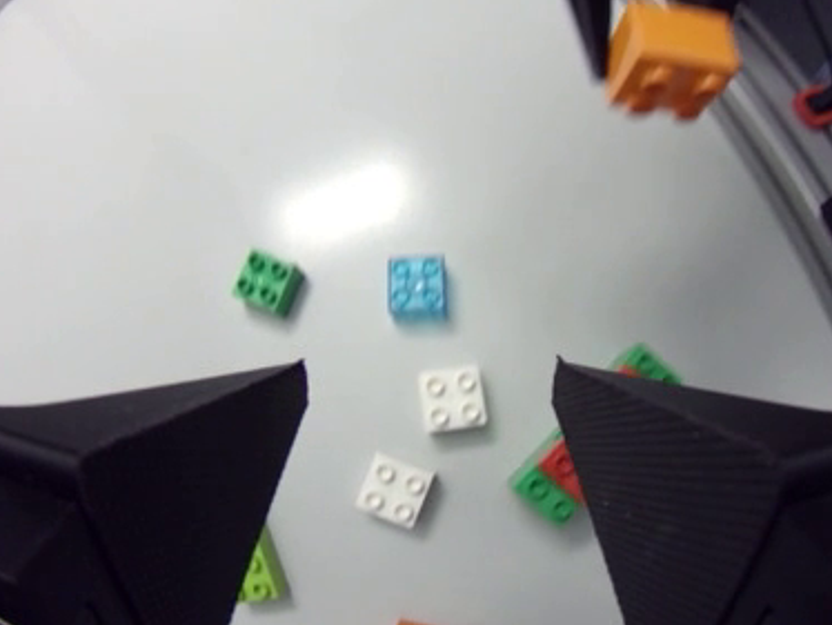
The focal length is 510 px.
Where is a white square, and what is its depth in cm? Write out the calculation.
Position in the image: (452, 388)
Edge pixels: (420, 403), (484, 394)
Apparent size = √((484 - 420)² + (403 - 394)²) = 65 px
Real size ≈ 3.3 cm
Distance from the camera = focal length × real size / apparent size = 510 × 3.3 / 65 = 25.9 cm
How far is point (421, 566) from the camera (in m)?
0.232
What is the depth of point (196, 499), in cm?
6.0
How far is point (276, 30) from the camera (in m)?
0.385
